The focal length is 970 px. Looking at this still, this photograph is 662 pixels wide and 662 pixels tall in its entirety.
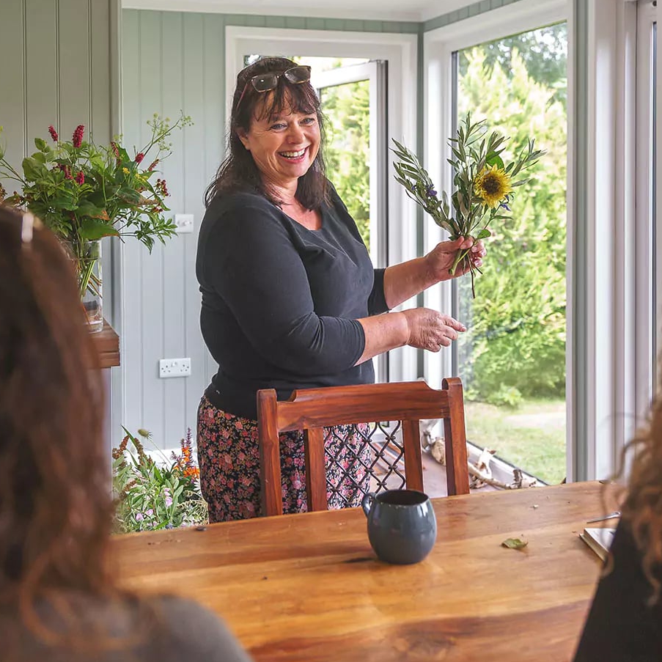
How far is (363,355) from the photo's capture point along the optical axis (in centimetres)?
213

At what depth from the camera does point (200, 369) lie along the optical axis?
4.63 metres

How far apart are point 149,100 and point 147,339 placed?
111 centimetres

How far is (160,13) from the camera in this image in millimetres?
4400

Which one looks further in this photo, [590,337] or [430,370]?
[430,370]

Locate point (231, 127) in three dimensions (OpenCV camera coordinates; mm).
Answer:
(-234, -476, 2260)

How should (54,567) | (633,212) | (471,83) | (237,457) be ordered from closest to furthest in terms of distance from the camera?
(54,567), (237,457), (633,212), (471,83)

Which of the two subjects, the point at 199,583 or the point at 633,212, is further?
the point at 633,212

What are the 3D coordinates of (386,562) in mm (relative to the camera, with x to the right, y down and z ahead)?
(81, 337, 1409)

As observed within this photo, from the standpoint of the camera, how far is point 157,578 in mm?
1377

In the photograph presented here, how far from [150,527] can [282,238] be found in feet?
4.00

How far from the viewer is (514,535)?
1.55m

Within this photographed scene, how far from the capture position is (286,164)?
221 cm

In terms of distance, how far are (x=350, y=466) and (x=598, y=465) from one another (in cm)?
182

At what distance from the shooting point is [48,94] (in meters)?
3.08

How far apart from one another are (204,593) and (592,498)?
0.77 m

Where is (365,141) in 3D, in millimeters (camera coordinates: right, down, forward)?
(179, -982, 4996)

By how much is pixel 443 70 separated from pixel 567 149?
1.29 meters

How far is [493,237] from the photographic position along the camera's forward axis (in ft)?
14.5

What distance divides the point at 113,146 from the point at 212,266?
0.66 meters

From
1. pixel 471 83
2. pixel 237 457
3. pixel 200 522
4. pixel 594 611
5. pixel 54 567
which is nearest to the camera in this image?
pixel 54 567

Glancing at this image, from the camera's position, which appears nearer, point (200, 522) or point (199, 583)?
point (199, 583)

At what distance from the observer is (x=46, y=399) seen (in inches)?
22.0
